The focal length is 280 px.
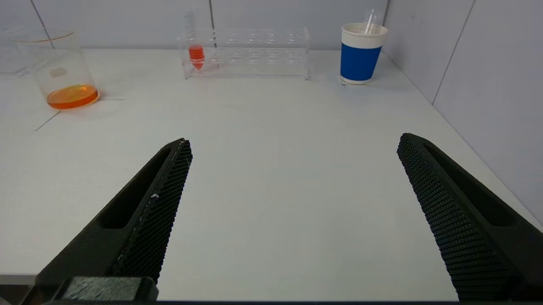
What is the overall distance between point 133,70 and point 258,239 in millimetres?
482

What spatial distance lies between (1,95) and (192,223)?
1.547ft

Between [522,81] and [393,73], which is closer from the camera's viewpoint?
[522,81]

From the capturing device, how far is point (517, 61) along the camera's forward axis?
294 millimetres

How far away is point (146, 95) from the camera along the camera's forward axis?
474 mm

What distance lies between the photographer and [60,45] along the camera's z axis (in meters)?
0.387

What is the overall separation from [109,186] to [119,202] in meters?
0.254

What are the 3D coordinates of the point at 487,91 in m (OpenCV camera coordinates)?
(0.261, -0.079, 0.335)

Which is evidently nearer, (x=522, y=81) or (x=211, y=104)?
(x=522, y=81)

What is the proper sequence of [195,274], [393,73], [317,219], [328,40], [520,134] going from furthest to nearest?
1. [328,40]
2. [393,73]
3. [520,134]
4. [317,219]
5. [195,274]

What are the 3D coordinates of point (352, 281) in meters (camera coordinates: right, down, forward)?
(0.063, 0.100, 0.220)

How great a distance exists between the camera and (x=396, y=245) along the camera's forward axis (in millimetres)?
247

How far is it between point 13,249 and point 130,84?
34.5 centimetres

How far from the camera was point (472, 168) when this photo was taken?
0.330m

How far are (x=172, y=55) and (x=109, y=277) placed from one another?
0.648 meters

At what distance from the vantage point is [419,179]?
108 mm

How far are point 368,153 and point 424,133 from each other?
103 millimetres

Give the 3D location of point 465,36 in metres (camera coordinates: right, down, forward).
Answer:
(0.261, -0.163, 0.372)

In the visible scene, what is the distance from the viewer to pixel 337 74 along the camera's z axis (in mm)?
545

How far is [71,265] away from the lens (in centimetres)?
6.7

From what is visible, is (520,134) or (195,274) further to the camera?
(520,134)

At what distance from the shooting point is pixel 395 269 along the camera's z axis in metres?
0.228

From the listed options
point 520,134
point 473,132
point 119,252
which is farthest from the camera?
point 473,132
